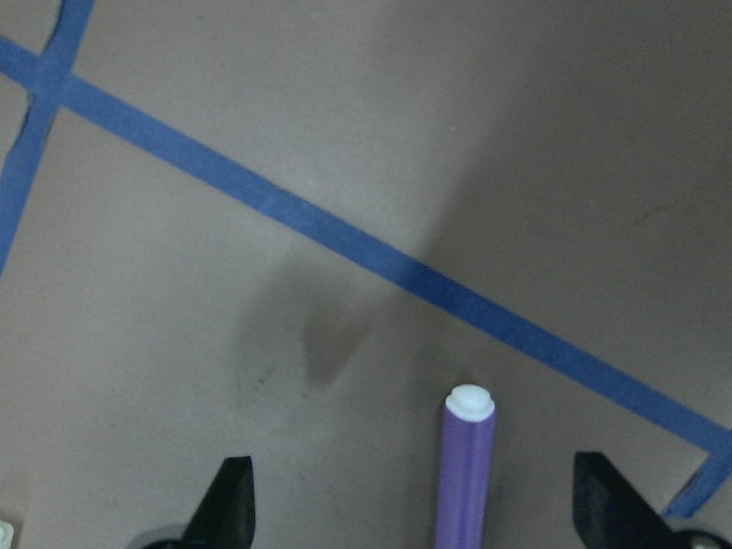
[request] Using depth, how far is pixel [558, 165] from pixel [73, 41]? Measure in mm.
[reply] I'd say 143 millimeters.
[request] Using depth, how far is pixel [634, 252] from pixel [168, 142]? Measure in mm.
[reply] I'd say 142 millimeters.
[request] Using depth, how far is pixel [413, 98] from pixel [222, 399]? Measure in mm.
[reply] I'd say 115 millimeters.
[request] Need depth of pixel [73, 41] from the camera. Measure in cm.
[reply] Estimated at 15.0 centimeters.
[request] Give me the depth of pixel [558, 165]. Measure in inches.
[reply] I'd estimate 6.0 inches.
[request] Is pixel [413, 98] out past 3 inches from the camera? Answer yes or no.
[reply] yes
